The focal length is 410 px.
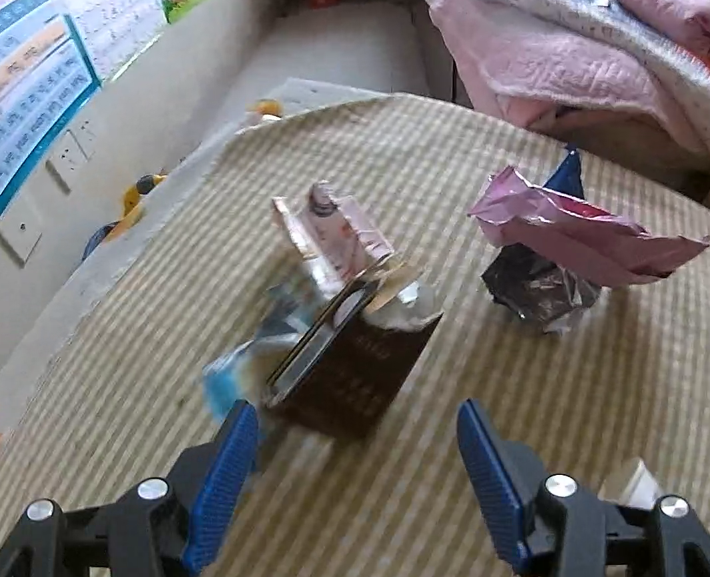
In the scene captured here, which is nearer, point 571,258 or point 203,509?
point 203,509

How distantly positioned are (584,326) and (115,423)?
0.929 ft

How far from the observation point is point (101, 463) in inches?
7.52

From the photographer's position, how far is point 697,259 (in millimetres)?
232

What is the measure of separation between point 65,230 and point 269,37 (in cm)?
151.4

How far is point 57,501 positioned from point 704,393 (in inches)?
15.77

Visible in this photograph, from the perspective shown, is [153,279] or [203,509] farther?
[153,279]

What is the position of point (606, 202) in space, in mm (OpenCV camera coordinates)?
(194, -69, 271)

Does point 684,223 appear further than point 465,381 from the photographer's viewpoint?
Yes

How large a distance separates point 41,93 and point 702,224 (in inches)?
36.85

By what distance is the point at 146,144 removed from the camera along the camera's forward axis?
881 millimetres

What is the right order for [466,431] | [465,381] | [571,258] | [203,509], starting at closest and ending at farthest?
[203,509]
[466,431]
[571,258]
[465,381]

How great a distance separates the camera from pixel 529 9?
40.5 cm

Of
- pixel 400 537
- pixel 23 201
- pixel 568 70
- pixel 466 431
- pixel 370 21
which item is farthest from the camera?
pixel 370 21

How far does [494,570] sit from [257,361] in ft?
0.48

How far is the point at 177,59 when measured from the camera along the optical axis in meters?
0.97

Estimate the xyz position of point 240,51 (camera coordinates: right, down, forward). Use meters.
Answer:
(-0.459, -0.957, 1.409)

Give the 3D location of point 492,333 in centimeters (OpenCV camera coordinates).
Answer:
(7.7, 2.4, 21.9)

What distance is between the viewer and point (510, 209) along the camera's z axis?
0.19 meters

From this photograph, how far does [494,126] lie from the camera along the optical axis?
0.33 meters

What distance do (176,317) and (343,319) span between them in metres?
0.13

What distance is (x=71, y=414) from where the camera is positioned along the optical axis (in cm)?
21.0

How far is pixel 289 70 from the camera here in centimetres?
140.3
